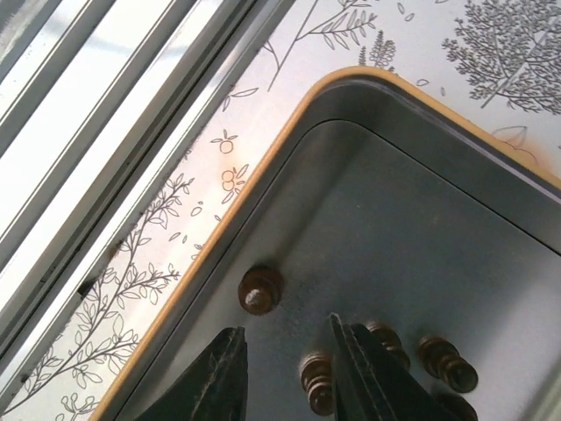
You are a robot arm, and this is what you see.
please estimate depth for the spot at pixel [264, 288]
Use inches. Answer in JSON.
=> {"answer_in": 5}
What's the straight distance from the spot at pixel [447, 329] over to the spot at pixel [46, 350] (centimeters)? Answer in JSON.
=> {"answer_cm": 17}
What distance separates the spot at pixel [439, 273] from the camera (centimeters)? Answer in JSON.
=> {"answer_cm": 16}
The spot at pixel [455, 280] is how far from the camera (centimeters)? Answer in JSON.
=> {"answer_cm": 16}
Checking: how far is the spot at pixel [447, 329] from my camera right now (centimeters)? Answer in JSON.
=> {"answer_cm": 15}
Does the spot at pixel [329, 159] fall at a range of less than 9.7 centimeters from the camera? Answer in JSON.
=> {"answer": false}
